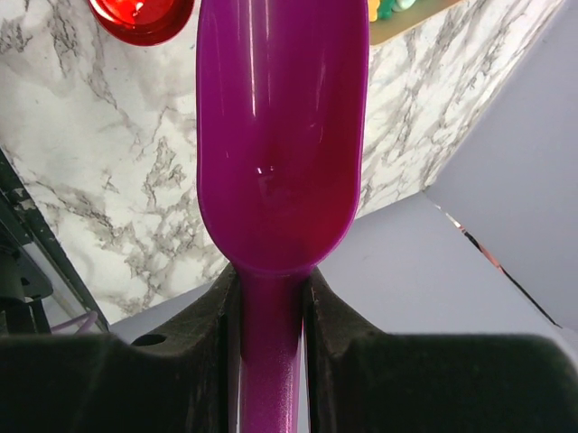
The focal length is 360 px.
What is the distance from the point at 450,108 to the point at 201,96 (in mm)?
567

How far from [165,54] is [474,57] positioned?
1.450ft

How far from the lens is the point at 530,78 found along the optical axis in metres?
0.605

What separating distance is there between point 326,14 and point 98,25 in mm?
180

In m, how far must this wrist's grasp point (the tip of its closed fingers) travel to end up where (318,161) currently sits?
0.047

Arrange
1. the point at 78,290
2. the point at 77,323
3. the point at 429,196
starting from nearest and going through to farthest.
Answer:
the point at 78,290 → the point at 77,323 → the point at 429,196

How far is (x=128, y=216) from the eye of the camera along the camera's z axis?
37.4 cm

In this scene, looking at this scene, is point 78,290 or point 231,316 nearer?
point 231,316

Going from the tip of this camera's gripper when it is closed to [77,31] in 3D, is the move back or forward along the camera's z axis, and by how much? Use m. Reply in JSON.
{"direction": "forward", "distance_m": 0.071}

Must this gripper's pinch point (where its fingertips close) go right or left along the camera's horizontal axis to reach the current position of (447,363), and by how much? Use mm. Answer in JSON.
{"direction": "right", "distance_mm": 20}

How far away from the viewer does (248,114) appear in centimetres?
13.4

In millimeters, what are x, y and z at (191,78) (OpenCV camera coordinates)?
(-83, -115, 289)

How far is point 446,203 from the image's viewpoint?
2.786ft

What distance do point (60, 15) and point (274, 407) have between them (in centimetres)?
24.5

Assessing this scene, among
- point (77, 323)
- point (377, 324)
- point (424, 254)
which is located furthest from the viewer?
point (424, 254)

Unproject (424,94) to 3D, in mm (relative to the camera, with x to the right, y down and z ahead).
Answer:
(191, -179, 505)

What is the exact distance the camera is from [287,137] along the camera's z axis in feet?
0.448

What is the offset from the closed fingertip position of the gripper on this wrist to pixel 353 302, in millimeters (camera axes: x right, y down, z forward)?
(123, 139, 522)

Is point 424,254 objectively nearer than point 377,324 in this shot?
No

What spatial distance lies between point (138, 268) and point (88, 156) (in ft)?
0.671

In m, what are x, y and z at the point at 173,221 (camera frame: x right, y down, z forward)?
(-0.141, 0.003, 0.424)

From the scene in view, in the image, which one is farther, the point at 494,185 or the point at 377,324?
the point at 494,185

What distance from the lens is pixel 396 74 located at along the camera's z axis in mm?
434

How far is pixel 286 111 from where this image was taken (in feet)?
0.440

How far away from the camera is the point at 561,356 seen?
33 millimetres

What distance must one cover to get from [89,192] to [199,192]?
9.65 inches

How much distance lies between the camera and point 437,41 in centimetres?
42.8
